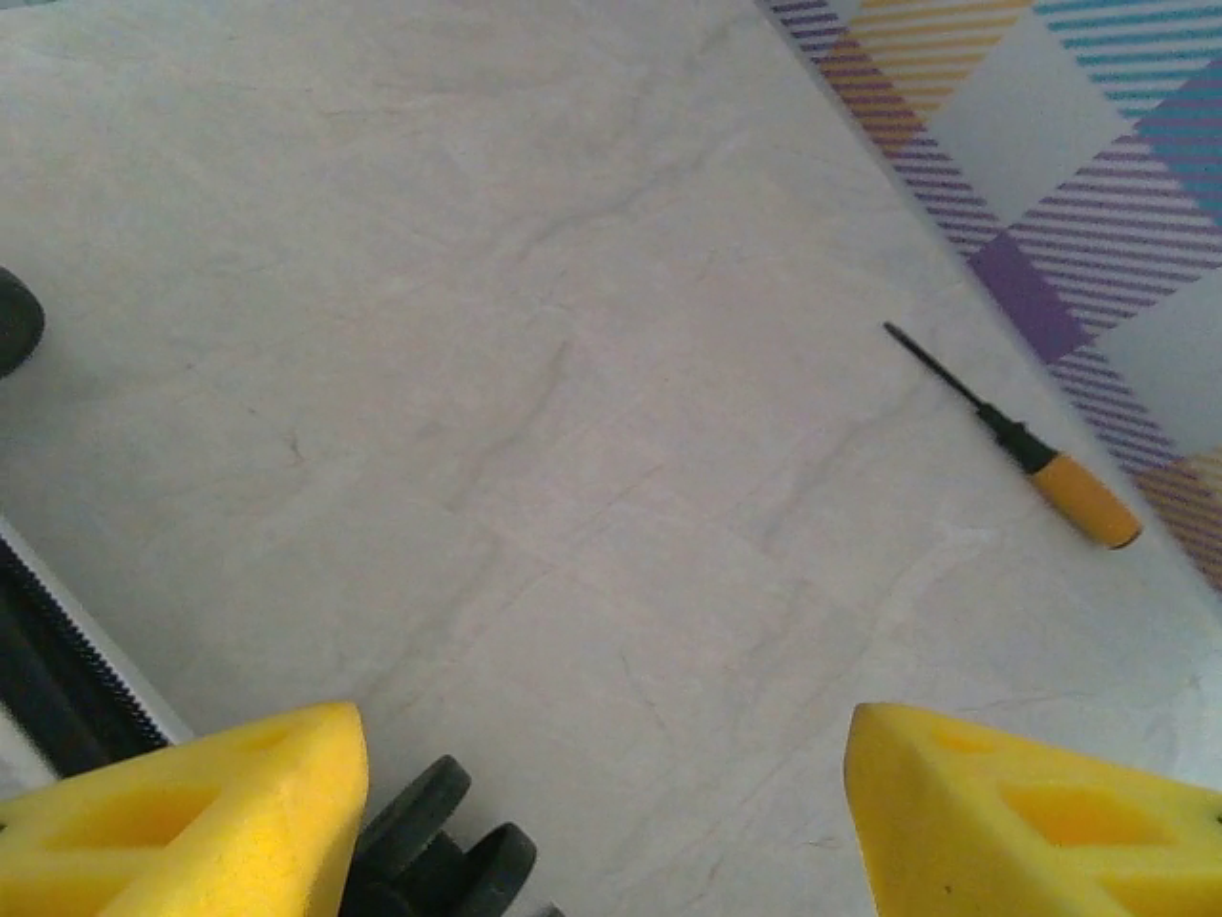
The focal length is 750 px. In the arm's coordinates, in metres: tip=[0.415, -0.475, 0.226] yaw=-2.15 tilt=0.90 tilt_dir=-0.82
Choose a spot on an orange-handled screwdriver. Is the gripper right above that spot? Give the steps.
Orange-handled screwdriver: at (1032, 455)
Going straight down, the gripper lands at: (452, 771)
Gap right in the picture ≈ 0.283 m
Gap up in the picture ≈ 0.150 m
Picture right, in the arm's axes = (cos(yaw), sin(yaw)) = (cos(-2.15), sin(-2.15)) = (-0.547, -0.837)
Picture up, in the arm's axes = (-sin(yaw), cos(yaw)) = (0.837, -0.547)
Move = gap right * picture right + gap up * picture up = 0.283 * (-0.547, -0.837) + 0.150 * (0.837, -0.547) = (-0.029, -0.319) m
Target = tip + move = (0.415, -0.475) + (-0.029, -0.319) = (0.386, -0.794) m
Length of the move = sqrt((-0.029)^2 + (-0.319)^2) = 0.320 m
Lined up (within 0.02 m)? 0.320 >= 0.02, so no
